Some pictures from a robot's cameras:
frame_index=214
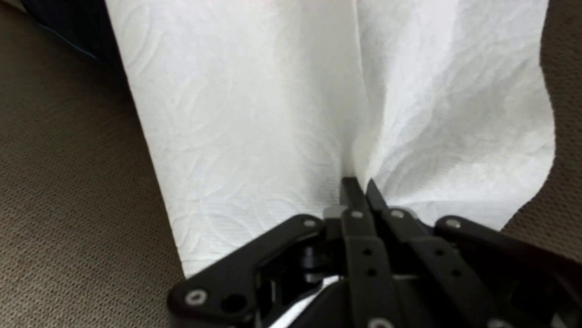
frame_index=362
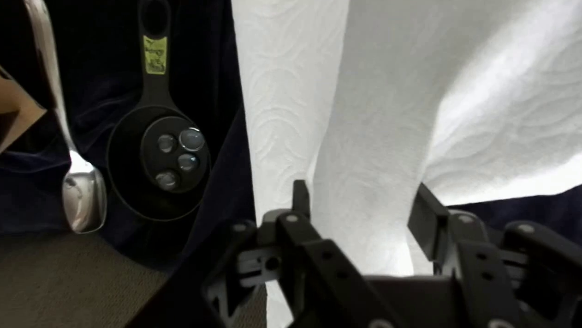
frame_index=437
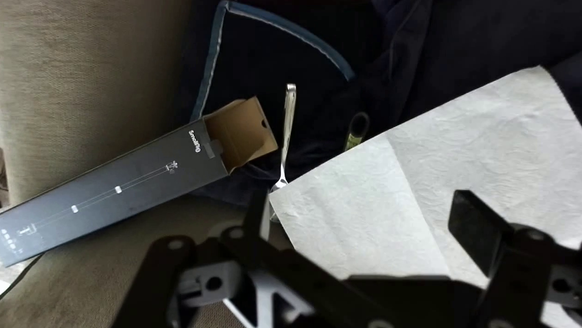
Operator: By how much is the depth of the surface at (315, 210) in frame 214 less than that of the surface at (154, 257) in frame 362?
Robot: 4.4 in
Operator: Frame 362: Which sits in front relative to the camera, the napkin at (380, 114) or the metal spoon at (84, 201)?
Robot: The napkin
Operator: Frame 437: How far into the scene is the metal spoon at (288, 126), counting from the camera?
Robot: 19.9 in
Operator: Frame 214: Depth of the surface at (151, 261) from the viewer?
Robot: 10.8 in
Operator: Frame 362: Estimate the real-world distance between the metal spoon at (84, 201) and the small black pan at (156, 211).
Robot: 2.5 in
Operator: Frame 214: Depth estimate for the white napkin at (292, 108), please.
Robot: 7.1 in
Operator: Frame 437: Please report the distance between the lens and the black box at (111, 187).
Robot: 20.3 in
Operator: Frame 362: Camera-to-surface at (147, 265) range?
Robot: 12.0 in
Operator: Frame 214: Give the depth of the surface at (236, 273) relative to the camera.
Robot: 3.7 in
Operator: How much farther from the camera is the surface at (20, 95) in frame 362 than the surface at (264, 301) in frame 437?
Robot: 7.5 in
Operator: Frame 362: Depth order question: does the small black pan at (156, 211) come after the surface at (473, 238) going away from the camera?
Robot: Yep
